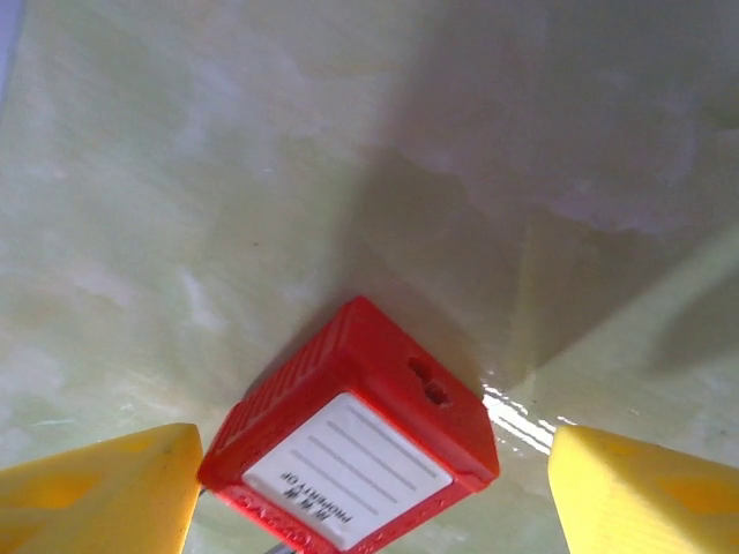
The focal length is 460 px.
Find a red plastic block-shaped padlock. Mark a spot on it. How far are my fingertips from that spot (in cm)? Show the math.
Where the fingertips would meet: at (374, 418), depth ~ 9.5 cm
Red plastic block-shaped padlock: at (363, 439), depth ~ 7.8 cm
Ahead = object depth - fingertip depth = 7.8 - 9.5 = -1.7 cm
Right of the fingertips ~ -0.2 cm
Down from the fingertips ~ -0.2 cm
Distance = sqrt(ahead**2 + right**2 + down**2) = sqrt((-1.7)**2 + (-0.2)**2 + (-0.2)**2) = 1.7 cm
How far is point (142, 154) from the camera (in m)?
0.080
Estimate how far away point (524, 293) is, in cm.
8.5
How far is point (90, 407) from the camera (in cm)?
10.7
